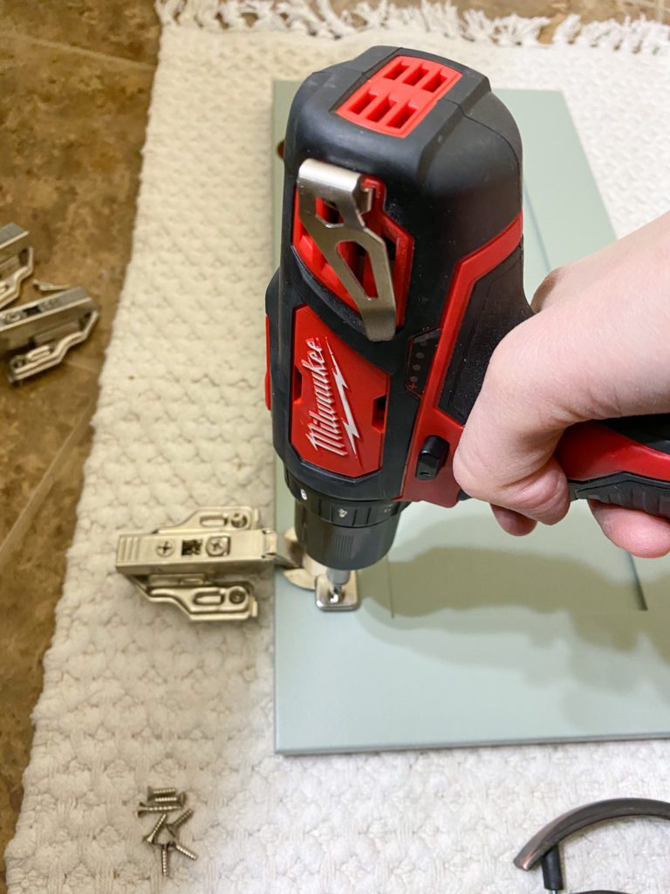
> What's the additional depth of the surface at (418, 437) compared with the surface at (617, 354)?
0.081 m
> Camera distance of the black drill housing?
0.328 m
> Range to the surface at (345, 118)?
0.322 m
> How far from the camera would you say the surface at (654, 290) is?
0.295 m
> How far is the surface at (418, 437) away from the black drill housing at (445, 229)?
0.083 m
